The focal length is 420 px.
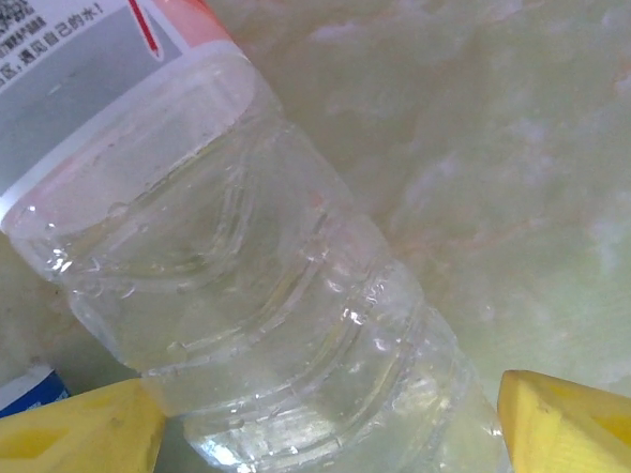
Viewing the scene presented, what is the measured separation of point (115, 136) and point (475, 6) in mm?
112

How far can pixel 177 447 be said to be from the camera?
145 mm

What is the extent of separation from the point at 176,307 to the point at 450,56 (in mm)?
108

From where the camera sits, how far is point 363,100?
0.421 feet

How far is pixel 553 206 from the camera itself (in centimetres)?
13.2

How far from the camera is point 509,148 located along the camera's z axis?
130mm

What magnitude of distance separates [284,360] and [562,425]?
0.05 m

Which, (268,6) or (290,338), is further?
(268,6)

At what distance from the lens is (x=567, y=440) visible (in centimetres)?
6.6

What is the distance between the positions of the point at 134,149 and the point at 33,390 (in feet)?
0.33

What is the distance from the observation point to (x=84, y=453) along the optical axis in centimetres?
6.8

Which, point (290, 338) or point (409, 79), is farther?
point (409, 79)

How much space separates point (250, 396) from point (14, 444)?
1.58 inches

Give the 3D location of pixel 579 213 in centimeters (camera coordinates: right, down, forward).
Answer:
(8.5, -0.7, 13.2)

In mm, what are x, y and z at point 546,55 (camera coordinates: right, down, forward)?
(71, -56, 126)

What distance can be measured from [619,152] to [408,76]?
72mm

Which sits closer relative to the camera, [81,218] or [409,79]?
[81,218]

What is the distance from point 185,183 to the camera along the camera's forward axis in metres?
0.08

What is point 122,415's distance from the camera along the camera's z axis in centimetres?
7.9

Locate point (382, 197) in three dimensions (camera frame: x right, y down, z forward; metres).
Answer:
(0.021, -0.012, 0.132)

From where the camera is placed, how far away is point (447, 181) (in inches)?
5.18
